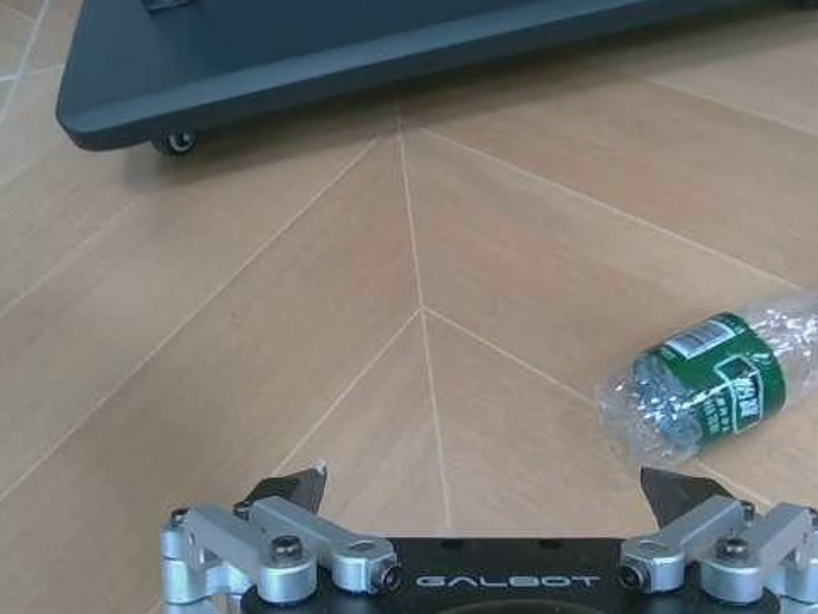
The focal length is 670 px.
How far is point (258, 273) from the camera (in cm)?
49.5
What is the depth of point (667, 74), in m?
0.55
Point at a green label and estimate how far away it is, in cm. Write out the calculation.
Position in the image: (726, 369)
Endpoints: (687, 331), (742, 429)
Apparent size = sqrt((742 - 687)^2 + (429 - 331)^2) = 112 px
Real size ≈ 5.7 cm
Depth = focal length * real size / apparent size = 670 * 5.7 / 112 = 34.1 cm
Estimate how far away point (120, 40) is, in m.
0.54
